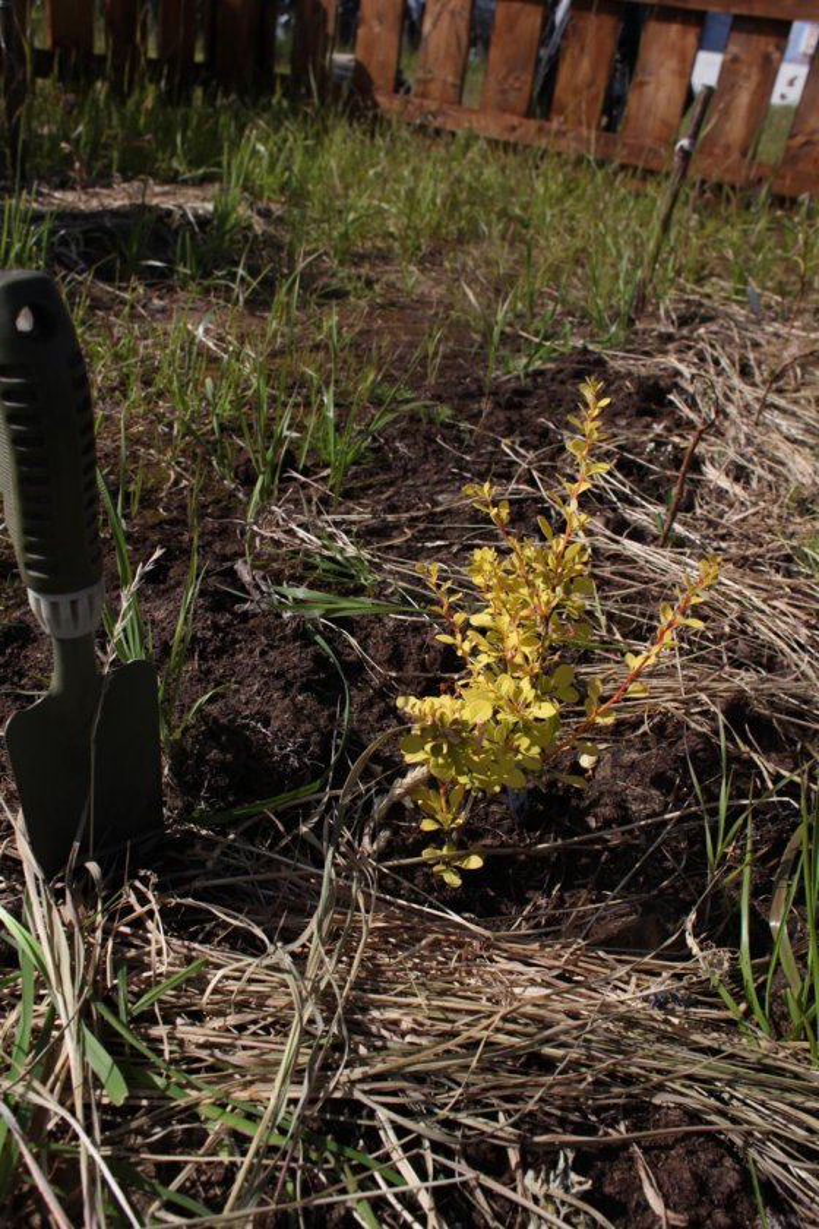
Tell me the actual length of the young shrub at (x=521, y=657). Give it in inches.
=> 10.6 in
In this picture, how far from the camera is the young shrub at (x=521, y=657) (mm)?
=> 811 mm
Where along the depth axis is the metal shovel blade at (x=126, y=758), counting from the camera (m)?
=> 0.798 m
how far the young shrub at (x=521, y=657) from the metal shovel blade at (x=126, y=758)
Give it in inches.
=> 8.3 in
